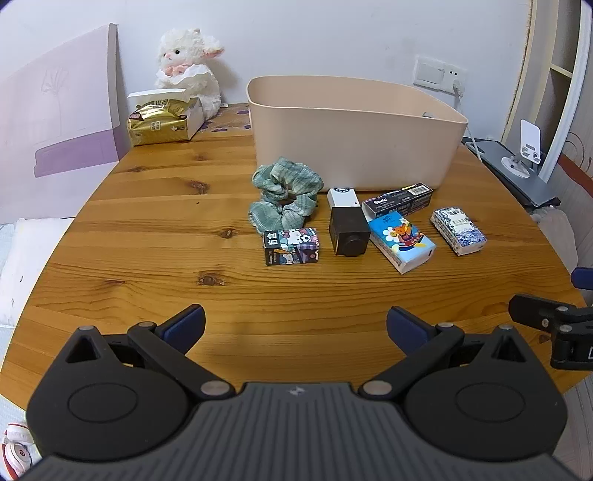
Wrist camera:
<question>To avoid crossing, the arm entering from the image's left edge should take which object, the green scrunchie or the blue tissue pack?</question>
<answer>the green scrunchie</answer>
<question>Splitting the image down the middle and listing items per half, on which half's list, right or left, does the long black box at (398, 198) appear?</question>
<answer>right</answer>
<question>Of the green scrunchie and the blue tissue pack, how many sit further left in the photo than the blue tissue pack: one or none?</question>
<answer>one</answer>
